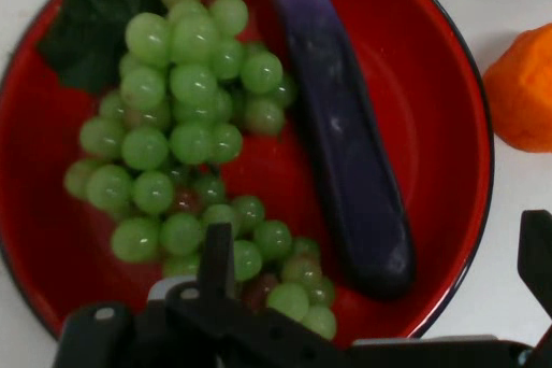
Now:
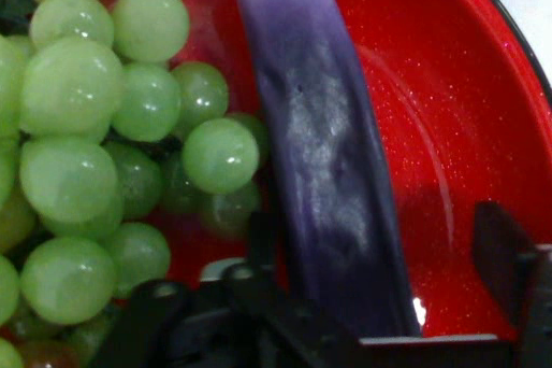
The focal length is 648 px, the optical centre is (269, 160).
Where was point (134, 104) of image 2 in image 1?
[220, 55]
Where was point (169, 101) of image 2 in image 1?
[238, 56]
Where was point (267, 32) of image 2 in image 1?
[291, 14]
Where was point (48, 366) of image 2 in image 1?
[186, 195]
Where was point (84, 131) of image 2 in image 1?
[200, 60]
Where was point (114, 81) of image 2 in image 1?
[214, 35]
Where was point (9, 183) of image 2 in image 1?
[164, 90]
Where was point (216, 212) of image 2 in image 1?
[269, 118]
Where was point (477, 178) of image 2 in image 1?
[425, 98]
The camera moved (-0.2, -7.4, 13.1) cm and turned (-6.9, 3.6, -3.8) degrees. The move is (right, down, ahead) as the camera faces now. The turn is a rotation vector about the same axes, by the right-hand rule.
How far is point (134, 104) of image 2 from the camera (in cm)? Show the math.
In image 1: (220, 55)
Lens distortion: small
With the camera's turn undone = (220, 55) rotated by (6.9, -3.6, 3.8) degrees = (187, -33)
Parallax in y = -33 − 104 = -137 px
Pixels from centre = -33 − 160 = -193 px
Depth = (focal length × move down − pixels from centre × move ahead) / parallax = (648 × (-7.4) − (-193) × 13.1) / (-137) = (-4795.2 − (-2528.3)) / (-137) = -2266.9 / (-137) = 16.5 cm
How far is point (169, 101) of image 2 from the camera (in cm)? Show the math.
In image 1: (238, 56)
Lens distortion: small
With the camera's turn undone = (238, 56) rotated by (6.9, -3.6, 3.8) degrees = (205, -30)
Parallax in y = -30 − 101 = -131 px
Pixels from centre = -30 − 160 = -190 px
Depth = (focal length × move down − pixels from centre × move ahead) / parallax = (648 × (-7.4) − (-190) × 13.1) / (-131) = (-4795.2 − (-2489)) / (-131) = -2306.2 / (-131) = 17.6 cm
